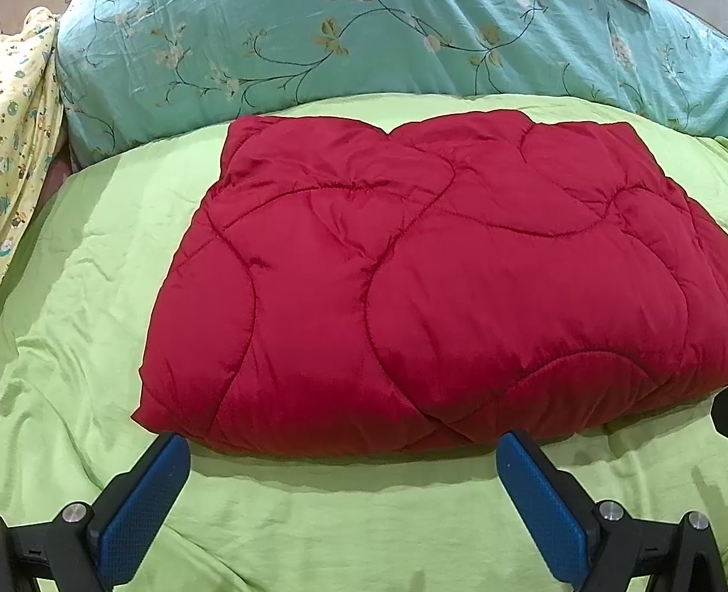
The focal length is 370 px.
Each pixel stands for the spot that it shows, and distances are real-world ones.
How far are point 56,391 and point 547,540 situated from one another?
0.39m

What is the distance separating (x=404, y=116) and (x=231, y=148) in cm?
31.0

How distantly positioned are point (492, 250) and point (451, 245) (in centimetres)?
2.4

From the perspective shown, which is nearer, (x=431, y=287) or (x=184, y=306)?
(x=431, y=287)

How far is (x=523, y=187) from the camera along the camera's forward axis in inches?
9.32

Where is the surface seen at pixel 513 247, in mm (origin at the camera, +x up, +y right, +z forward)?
(28, 85, 196)

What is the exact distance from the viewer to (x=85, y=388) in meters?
0.25

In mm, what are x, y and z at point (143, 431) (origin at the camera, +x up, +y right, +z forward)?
(-99, -165, 225)

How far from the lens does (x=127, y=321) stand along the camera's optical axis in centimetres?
30.4

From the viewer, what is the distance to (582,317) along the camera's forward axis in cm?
16.7

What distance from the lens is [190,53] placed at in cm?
46.1

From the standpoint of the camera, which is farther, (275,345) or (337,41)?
(337,41)

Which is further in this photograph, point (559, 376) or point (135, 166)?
point (135, 166)

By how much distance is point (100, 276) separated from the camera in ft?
1.19

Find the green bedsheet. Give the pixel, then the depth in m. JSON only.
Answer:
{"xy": [300, 579], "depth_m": 0.169}

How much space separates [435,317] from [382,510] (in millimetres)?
121

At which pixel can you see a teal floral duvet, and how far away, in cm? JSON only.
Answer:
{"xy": [390, 21], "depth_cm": 46.5}

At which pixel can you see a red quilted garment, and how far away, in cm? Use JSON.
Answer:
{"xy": [436, 283], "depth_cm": 18.7}

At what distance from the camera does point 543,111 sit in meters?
0.52

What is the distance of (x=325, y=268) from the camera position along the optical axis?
20.3 cm
